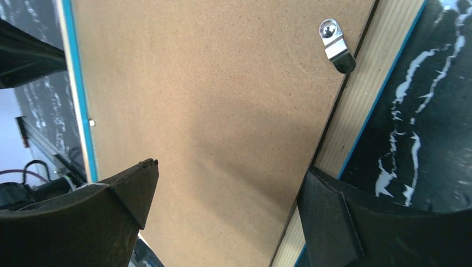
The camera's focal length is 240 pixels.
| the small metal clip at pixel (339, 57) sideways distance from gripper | Right 5.3 centimetres. |
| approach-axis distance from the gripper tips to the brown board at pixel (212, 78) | 5.3 centimetres. |
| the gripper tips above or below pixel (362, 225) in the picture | Above. |
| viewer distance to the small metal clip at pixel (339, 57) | 10.5 centimetres. |
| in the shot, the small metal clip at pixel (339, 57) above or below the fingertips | Above. |
